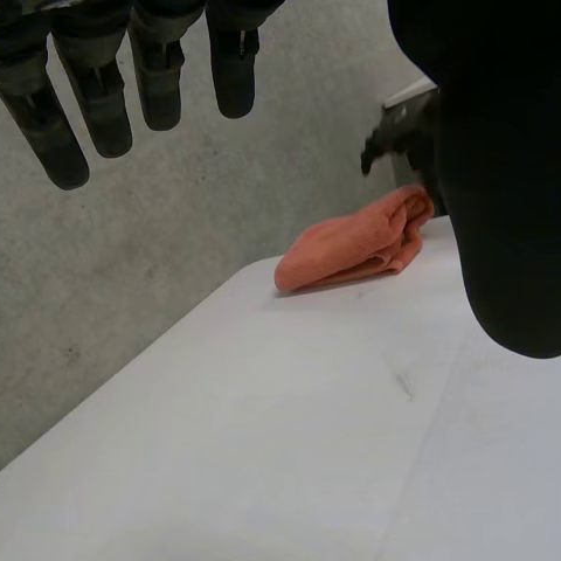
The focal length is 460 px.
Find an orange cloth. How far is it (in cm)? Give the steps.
Pixel: (352, 247)
Opposite edges: (274, 283), (431, 216)
Apparent size = √((431 − 274)² + (283 − 216)²) = 171 px
Real size ≈ 24.6 cm
Depth = focal length × real size ÷ apparent size = 460 × 24.6 ÷ 171 = 66.2 cm
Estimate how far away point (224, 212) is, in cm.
100.0
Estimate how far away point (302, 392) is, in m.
0.454
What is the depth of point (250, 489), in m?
0.360
